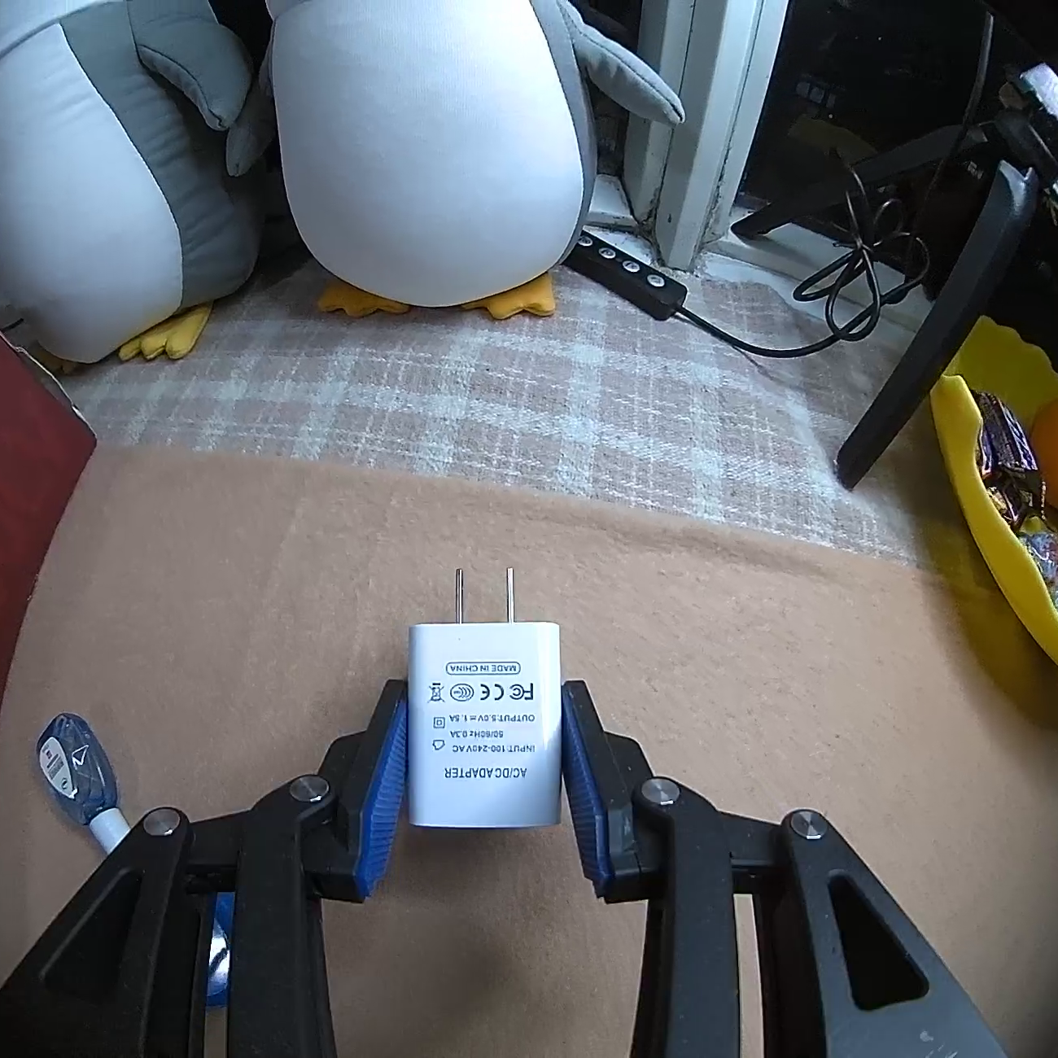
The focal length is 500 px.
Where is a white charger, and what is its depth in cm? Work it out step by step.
Position in the image: (483, 681)
Edge pixels: (408, 697), (560, 697)
Size in the image = 560 - 408 = 152 px
Real size ≈ 3.3 cm
Depth = focal length × real size / size in the image = 500 × 3.3 / 152 = 10.9 cm
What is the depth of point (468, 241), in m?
0.15
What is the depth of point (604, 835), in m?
0.07
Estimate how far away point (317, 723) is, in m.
0.14
